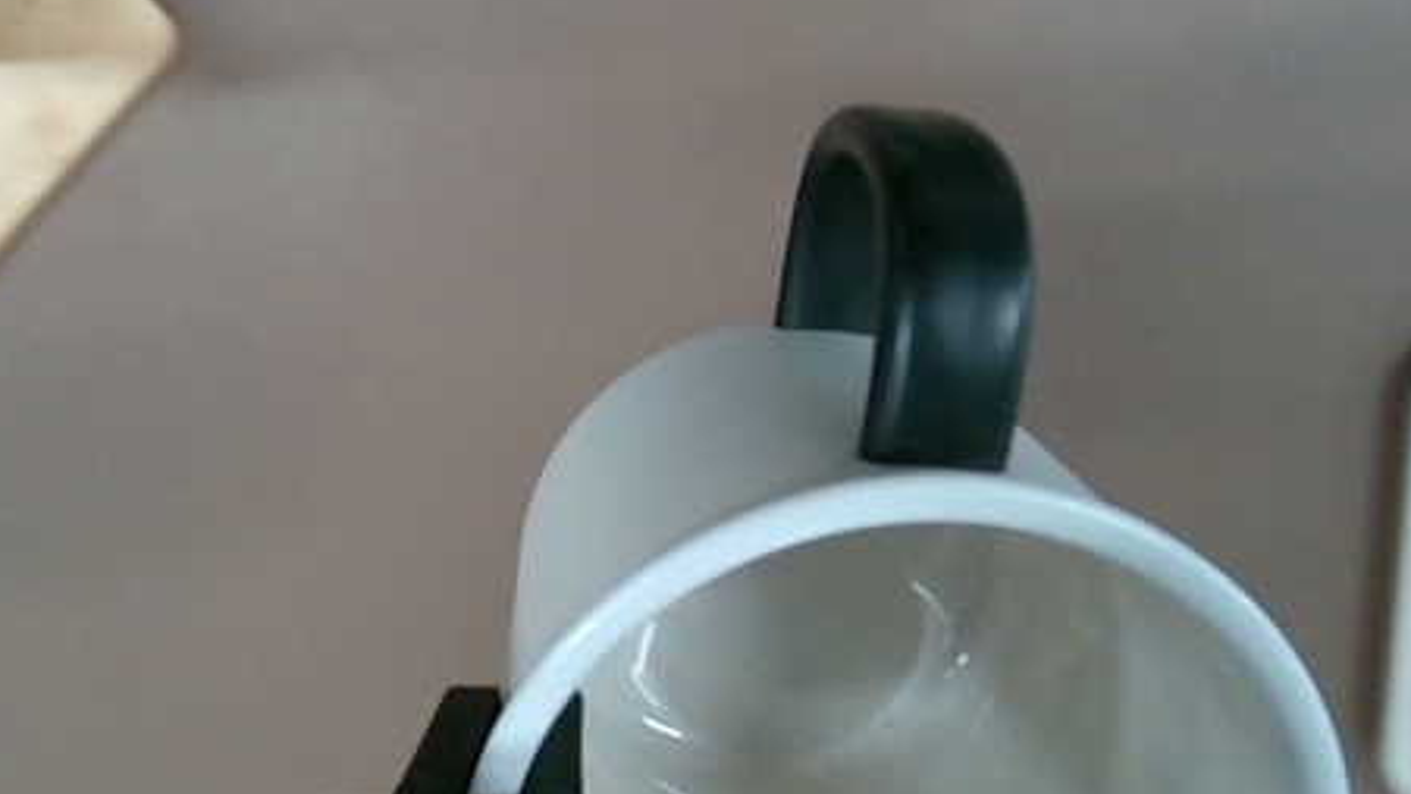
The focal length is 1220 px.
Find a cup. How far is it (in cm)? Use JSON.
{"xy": [851, 626], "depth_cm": 20.7}
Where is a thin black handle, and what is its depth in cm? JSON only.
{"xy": [904, 255], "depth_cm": 12.6}
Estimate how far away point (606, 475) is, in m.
0.16
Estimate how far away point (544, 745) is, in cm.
13.9
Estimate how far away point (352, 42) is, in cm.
47.5
